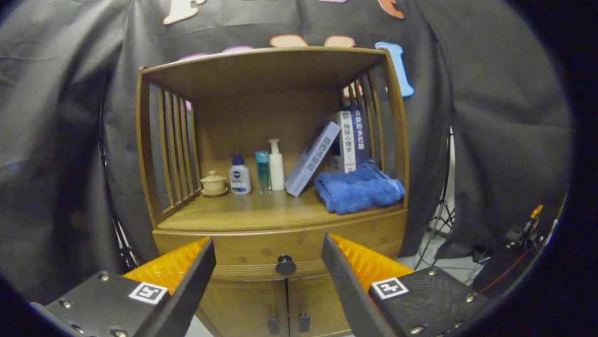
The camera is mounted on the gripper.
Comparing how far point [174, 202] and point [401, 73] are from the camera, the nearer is point [174, 202].
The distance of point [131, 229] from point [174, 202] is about 42 cm.
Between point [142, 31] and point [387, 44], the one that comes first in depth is point [142, 31].
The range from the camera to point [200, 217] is 43 cm.
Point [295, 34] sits 71 cm from the camera.
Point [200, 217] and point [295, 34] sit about 85 cm from each other.
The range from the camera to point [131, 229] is 61 cm.
